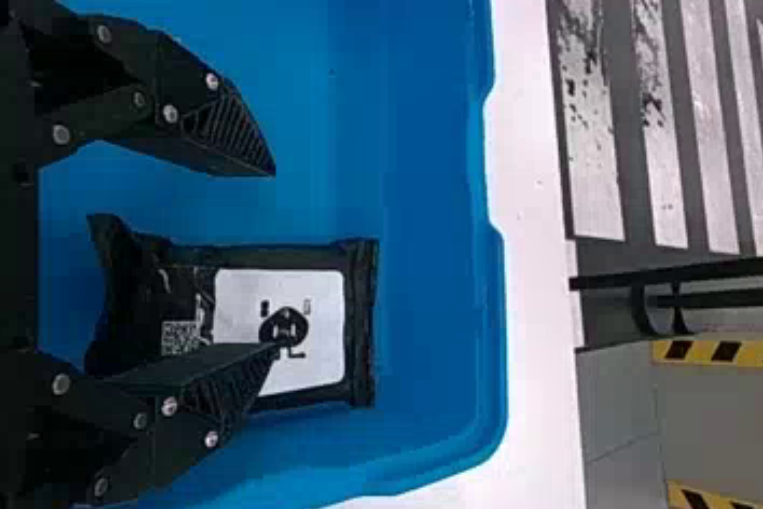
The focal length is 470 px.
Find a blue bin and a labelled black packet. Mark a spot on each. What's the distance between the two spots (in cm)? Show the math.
Blue bin: pixel (361, 74), depth ≈ 29.7 cm
Labelled black packet: pixel (195, 296), depth ≈ 18.9 cm
Gap across the image ≈ 14.2 cm
Depth gap = 29.7 − 18.9 = 10.8 cm
Distance = √(gap across the image² + depth gap²) = √(14.2² + 10.8²) = 17.8 cm
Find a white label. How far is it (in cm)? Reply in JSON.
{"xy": [255, 292], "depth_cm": 20.6}
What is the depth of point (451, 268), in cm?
26.2
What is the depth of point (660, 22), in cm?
273.0
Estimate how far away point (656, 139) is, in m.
2.476
